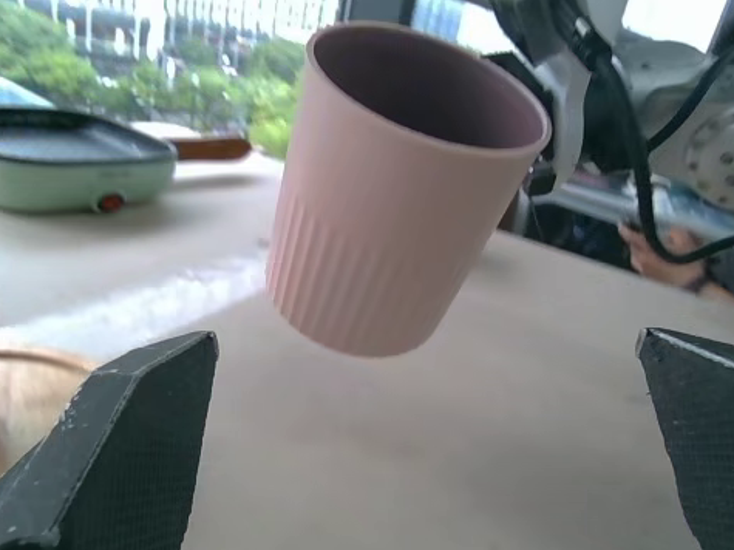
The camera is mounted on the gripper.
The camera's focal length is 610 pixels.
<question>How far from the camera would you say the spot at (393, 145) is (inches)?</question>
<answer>7 in</answer>
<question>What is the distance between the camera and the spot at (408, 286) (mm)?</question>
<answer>227 mm</answer>
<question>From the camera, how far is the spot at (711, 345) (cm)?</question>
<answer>9 cm</answer>
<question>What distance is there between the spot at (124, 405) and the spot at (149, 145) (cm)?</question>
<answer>59 cm</answer>
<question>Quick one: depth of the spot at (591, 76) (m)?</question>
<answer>0.27 m</answer>
